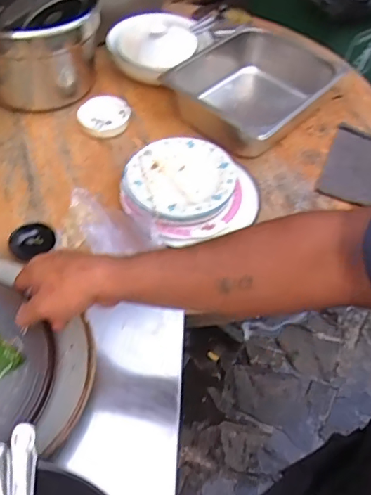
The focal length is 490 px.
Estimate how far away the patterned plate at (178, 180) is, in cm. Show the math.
Edge pixels: (121, 180), (236, 180)
Real span ≈ 19.9 cm
Span in the image = 236 - 121 = 115 px
Distance = focal length × real span / span in the image = 490 × 19.9 / 115 = 84.8 cm
